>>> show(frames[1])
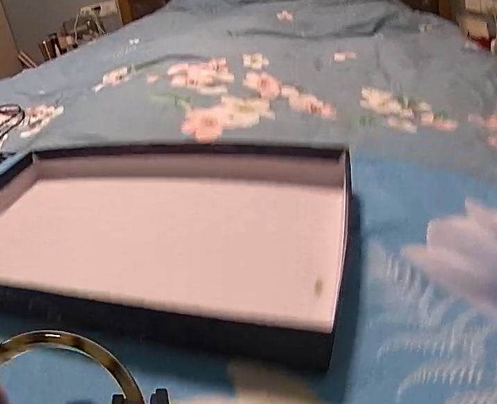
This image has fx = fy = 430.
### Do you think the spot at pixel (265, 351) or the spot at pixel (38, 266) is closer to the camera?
spot at pixel (265, 351)

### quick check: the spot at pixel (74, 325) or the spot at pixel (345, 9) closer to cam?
spot at pixel (74, 325)

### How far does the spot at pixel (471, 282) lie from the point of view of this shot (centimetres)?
23.8

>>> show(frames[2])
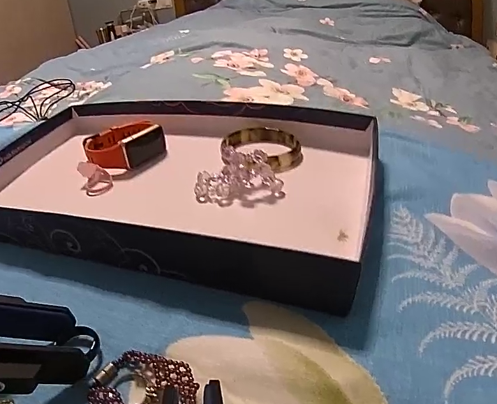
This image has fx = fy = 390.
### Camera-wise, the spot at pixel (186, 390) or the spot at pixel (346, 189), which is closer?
spot at pixel (186, 390)

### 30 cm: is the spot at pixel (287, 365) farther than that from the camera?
no

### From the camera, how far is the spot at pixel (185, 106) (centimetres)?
34.9

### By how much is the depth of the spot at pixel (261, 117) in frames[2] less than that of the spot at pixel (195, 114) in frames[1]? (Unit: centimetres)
29.9

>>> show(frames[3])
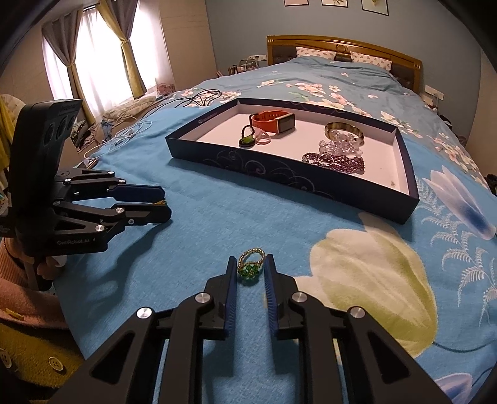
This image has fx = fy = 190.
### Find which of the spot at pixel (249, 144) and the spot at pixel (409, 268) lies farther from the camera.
spot at pixel (249, 144)

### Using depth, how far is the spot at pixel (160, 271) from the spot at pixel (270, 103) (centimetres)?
31.8

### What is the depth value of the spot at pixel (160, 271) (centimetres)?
13.5

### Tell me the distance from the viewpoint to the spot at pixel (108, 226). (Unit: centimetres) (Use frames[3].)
11.3

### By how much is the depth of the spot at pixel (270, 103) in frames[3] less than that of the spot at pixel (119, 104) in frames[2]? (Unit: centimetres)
6.4

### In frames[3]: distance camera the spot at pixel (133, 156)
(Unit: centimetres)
27.9

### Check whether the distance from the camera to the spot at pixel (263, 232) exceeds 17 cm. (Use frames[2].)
yes

